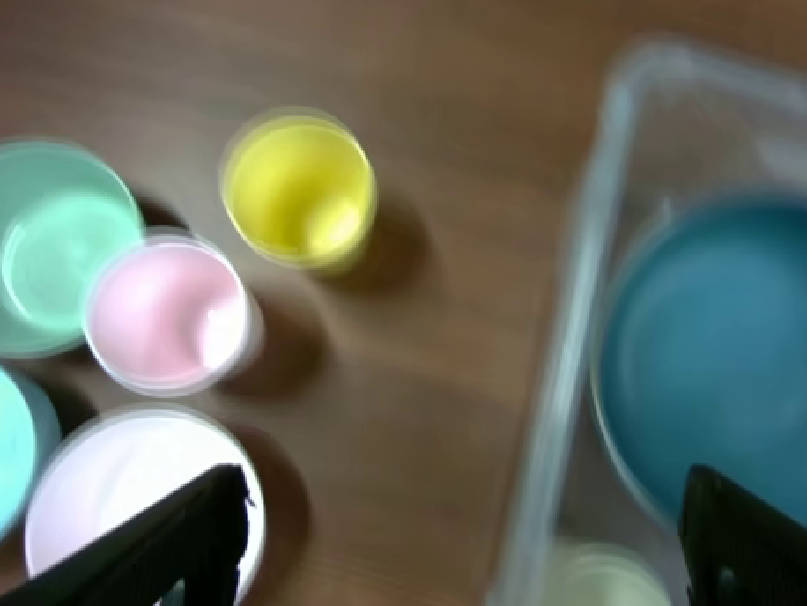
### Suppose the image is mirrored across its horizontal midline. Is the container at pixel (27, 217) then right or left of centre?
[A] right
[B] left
B

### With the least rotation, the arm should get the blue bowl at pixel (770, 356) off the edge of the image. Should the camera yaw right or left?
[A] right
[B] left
B

